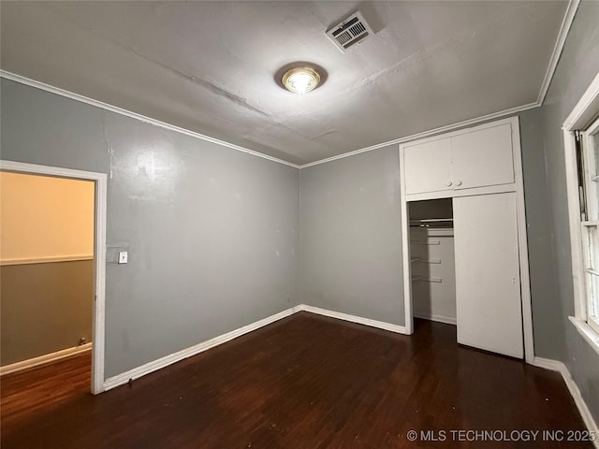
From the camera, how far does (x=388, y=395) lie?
214 centimetres

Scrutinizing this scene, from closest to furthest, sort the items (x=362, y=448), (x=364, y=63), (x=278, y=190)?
(x=362, y=448) → (x=364, y=63) → (x=278, y=190)

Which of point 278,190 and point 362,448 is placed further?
point 278,190

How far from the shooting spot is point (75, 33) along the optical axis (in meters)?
1.58

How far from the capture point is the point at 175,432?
5.82ft

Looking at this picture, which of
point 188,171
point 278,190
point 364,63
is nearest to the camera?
point 364,63

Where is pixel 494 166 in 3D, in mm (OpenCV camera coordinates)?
(2202, -660, 2773)

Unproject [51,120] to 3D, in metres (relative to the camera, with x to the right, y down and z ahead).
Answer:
(-2.13, -0.89, 2.10)

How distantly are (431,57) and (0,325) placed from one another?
4.81 metres

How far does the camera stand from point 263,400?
210 centimetres

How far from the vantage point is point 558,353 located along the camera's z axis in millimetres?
2398

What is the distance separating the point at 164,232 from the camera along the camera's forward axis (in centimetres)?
279

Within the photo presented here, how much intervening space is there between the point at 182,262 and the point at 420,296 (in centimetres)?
371

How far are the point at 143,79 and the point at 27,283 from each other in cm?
270

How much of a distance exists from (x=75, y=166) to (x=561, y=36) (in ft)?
12.7

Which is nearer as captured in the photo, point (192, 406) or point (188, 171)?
point (192, 406)

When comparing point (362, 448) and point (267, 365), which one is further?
point (267, 365)

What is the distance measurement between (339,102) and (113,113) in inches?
88.9

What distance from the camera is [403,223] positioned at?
3447mm

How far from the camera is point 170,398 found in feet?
7.09

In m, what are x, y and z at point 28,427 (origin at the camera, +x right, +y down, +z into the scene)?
(-2.01, 1.51, 1.82)

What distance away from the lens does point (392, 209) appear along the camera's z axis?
356 cm

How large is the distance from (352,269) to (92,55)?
3761 mm
